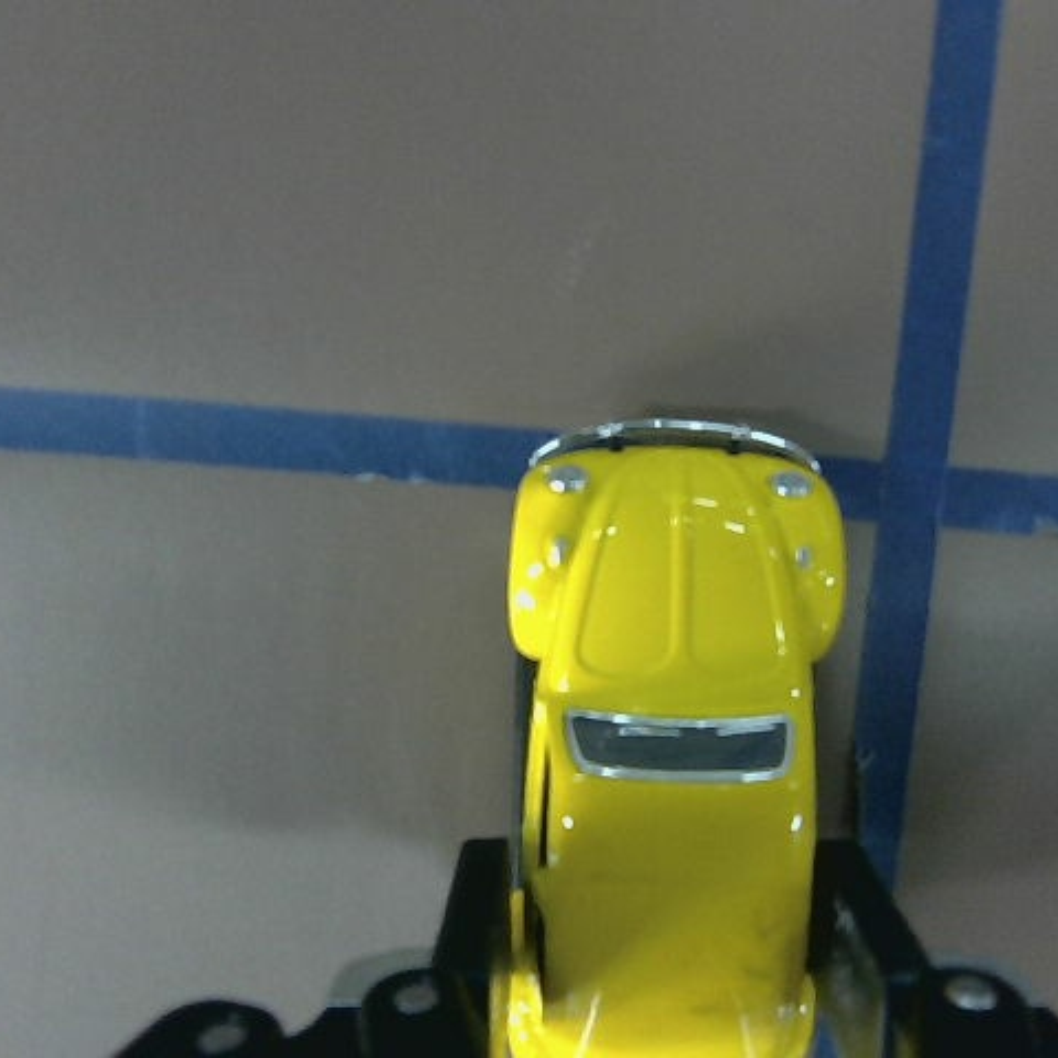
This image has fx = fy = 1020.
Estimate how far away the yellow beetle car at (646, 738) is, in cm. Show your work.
Physical span ≈ 3.7 cm
Edge pixels: (525, 738), (812, 738)
Apparent span = 812 − 525 = 287 px
Distance from the camera = focal length × physical span / apparent span = 1020 × 3.7 / 287 = 13.1 cm
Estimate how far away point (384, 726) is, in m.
0.167
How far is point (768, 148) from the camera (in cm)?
15.6
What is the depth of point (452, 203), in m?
0.157
